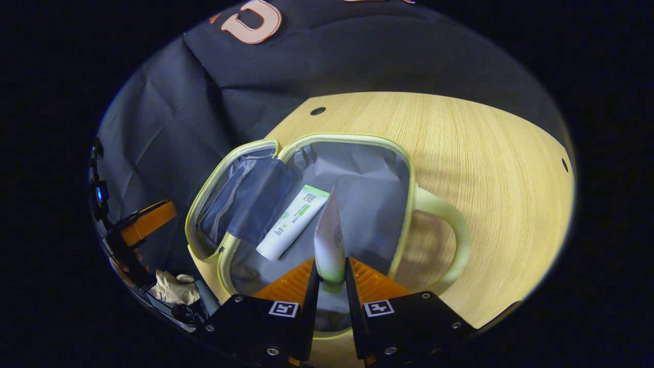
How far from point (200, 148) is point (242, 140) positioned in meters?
0.263

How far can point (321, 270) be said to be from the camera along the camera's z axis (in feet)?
0.349

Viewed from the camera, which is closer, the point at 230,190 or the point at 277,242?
the point at 277,242

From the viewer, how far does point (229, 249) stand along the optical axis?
0.196m

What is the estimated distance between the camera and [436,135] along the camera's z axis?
266mm

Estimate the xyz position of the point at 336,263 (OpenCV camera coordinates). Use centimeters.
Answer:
(0.6, 6.1, 10.8)

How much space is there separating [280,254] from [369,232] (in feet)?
0.468

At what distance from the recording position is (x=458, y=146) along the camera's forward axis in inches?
9.22

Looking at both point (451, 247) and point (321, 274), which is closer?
point (321, 274)

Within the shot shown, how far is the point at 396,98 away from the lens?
1.240 ft

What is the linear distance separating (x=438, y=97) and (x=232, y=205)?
62.0cm

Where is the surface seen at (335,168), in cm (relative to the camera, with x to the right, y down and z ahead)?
(1.4, -4.1, 29.7)

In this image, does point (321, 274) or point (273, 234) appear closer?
point (321, 274)

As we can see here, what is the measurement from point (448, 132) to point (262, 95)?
2.381 ft

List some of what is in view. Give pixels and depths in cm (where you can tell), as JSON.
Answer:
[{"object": "desk", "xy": [485, 153]}, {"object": "packed tube", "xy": [291, 222], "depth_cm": 24.6}, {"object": "suitcase", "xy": [357, 145], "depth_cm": 24.0}]

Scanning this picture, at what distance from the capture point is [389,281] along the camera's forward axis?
0.291 ft

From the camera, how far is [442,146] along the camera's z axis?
0.249 metres

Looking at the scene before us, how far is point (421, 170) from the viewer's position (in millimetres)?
244
